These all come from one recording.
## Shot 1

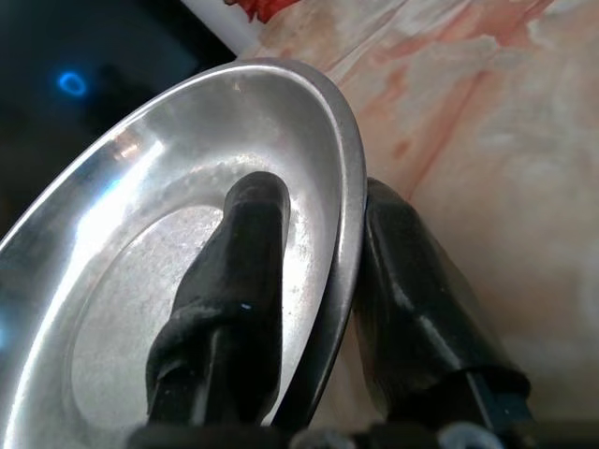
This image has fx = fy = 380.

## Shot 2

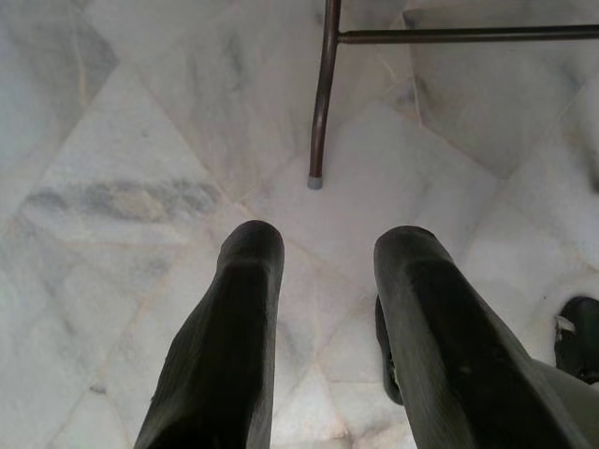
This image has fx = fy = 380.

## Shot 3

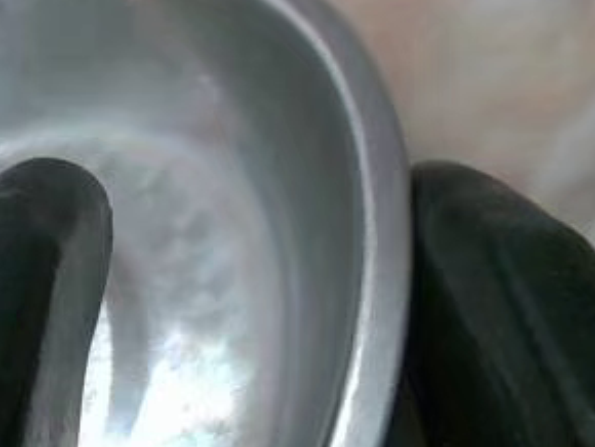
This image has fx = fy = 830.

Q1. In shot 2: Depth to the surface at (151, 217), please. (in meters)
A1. 0.681 m

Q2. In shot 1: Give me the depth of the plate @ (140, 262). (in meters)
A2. 0.176 m

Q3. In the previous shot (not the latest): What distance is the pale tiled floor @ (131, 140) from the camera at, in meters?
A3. 0.695 m

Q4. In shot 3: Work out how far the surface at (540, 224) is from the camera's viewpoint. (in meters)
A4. 0.082 m

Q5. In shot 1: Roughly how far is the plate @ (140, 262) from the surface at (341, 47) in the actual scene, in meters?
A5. 0.286 m

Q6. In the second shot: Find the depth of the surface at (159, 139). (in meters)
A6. 0.688 m

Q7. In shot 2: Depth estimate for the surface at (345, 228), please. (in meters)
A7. 0.636 m

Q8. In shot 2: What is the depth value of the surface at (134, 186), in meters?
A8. 0.689 m

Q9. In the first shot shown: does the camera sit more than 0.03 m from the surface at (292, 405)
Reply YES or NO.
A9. YES

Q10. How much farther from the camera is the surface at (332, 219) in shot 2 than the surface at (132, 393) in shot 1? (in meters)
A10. 0.505 m

